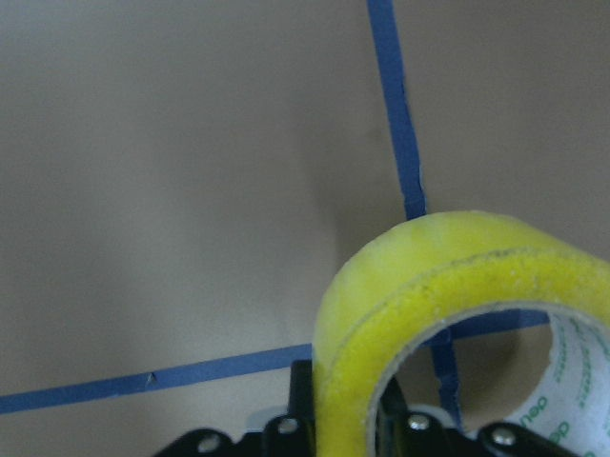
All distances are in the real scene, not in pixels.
**Question:** how far away is the spot at (x=442, y=368) from the spot at (x=473, y=69)
**Answer:** 13.1 cm

**Question:** Compute the depth of the spot at (x=473, y=69) in camera coordinates.
**Answer:** 18.1 cm

**Question:** I'm wondering how far the spot at (x=494, y=396) is from the spot at (x=366, y=146).
**Answer:** 12.9 cm

**Question:** Does the spot at (x=494, y=396) lie beyond 10 cm of the camera? Write 1 for yes and 0 for no.
**Answer:** 1

**Question:** distance from camera to the spot at (x=243, y=183)?
**Answer:** 19.7 cm

**Question:** how far away is the spot at (x=453, y=369) from the camera in this shot
**Answer:** 20.2 cm

